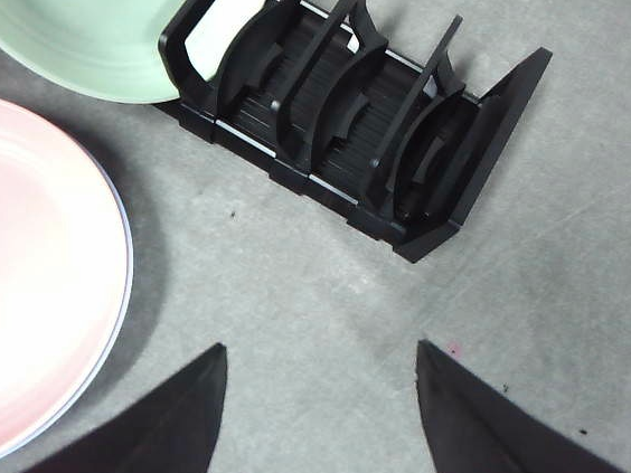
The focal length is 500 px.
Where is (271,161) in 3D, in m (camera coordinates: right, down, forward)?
(-0.027, -0.046, 0.308)

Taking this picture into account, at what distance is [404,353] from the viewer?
30.1 cm

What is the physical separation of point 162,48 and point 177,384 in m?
0.206

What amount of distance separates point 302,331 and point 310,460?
71 millimetres

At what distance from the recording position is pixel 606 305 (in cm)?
32.2

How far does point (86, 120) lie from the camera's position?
1.041 ft

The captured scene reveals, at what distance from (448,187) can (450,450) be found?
0.637 ft

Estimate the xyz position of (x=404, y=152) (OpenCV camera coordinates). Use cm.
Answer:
(5.4, -5.1, 30.5)

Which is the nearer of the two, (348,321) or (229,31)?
(348,321)

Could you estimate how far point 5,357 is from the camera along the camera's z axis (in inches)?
10.78

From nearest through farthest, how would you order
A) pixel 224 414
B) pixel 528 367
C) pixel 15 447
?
pixel 15 447 < pixel 224 414 < pixel 528 367

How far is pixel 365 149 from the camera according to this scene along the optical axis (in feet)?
1.061

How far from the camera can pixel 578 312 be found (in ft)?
1.045

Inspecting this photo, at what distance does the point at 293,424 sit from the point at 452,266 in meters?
0.136

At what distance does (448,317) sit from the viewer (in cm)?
31.0

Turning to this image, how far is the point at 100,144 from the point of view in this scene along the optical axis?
0.314 meters

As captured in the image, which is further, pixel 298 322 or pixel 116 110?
pixel 116 110

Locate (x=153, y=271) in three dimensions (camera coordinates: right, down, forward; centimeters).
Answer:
(-9.5, 2.0, 29.9)

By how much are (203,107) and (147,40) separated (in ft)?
0.165

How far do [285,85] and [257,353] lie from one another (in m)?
0.150

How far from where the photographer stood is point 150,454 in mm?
80

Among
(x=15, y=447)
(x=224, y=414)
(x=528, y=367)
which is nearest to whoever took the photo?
(x=15, y=447)
